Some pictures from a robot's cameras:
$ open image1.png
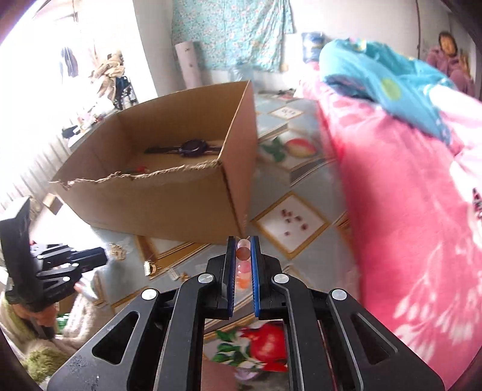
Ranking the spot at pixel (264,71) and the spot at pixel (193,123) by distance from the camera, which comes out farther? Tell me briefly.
That's the spot at pixel (264,71).
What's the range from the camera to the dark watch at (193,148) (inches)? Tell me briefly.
10.3 in.
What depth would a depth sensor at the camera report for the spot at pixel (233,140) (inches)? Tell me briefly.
It's about 5.3 in away.
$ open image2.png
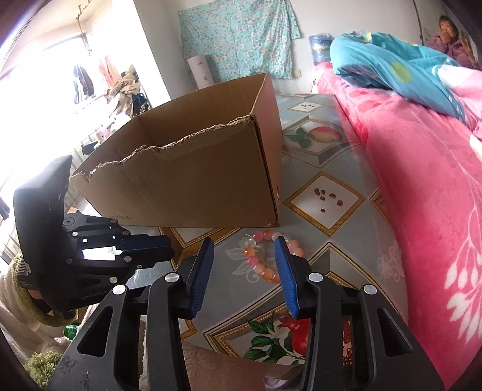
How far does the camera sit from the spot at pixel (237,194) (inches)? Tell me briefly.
6.0 in or so.
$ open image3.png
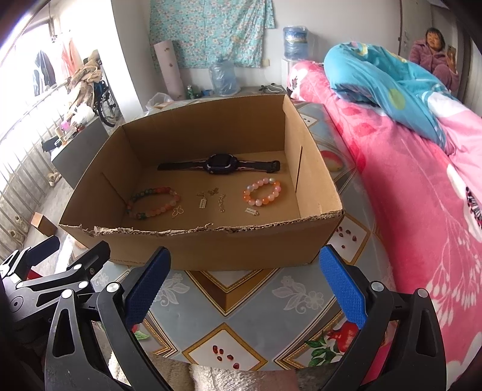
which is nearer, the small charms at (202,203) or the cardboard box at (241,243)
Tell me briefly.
I'd say the cardboard box.
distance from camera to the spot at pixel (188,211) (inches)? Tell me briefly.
Roughly 10.5 in.
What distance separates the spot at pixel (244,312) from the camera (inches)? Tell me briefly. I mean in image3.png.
Looks like 6.9 in.
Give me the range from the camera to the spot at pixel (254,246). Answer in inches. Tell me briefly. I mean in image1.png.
The depth is 4.0 in.
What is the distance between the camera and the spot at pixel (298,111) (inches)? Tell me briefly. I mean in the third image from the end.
Approximately 13.3 in.
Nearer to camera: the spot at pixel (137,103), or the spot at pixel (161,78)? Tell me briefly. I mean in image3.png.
Looks like the spot at pixel (137,103).
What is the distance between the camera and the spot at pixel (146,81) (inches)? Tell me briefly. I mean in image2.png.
Maybe 56.3 in.
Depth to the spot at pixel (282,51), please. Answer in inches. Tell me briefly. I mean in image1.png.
58.9 in or so.
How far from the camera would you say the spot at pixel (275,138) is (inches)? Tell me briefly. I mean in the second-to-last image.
That's 7.6 in.
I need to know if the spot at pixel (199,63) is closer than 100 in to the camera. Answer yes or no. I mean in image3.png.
Yes
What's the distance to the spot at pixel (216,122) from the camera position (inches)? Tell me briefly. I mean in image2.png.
I'd say 12.9 in.
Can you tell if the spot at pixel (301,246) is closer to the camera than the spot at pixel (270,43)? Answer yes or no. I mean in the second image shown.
Yes
